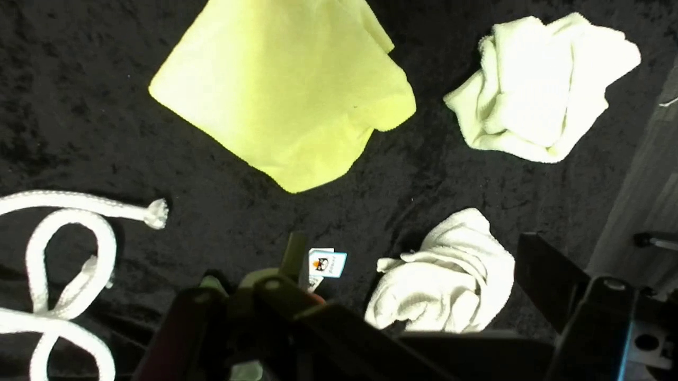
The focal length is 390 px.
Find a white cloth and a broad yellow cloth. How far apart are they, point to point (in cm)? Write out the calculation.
White cloth: pixel (528, 105), depth ≈ 34.8 cm
Broad yellow cloth: pixel (278, 75), depth ≈ 31.4 cm
Gap across the image ≈ 21.8 cm
Depth gap = 34.8 - 31.4 = 3.4 cm
Total distance = √(gap across the image² + depth gap²) = √(21.8² + 3.4²) = 22.1 cm
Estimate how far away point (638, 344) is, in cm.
11.4
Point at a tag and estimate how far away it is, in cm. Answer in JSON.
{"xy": [326, 261], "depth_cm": 43.7}
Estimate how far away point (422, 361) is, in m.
0.08
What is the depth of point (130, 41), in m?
0.32
